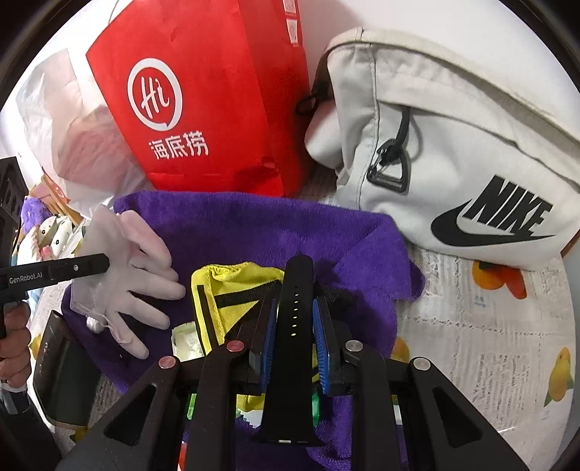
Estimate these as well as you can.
The scene depth at the yellow pouch near (218, 290) is 14 centimeters.
The scene depth at the grey Nike bag near (453, 152) is 11 centimeters.
The scene depth at the white glove near (141, 275) is 17 centimeters.
The scene depth at the purple towel near (254, 225) is 22 centimeters.
The scene depth at the black watch strap near (295, 326) is 11 centimeters.
The scene depth at the spot at pixel (356, 286) is 15 centimeters.
Of the spot at pixel (319, 96) and the spot at pixel (342, 417), the camera is closer to the spot at pixel (342, 417).
